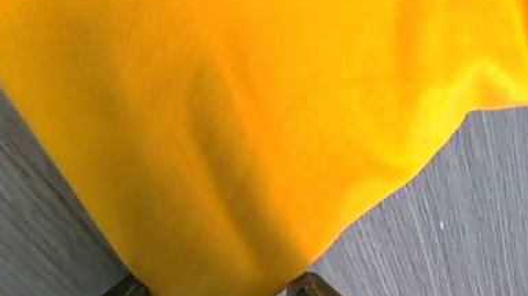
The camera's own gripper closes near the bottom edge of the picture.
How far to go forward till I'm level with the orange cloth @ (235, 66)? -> About 26 millimeters
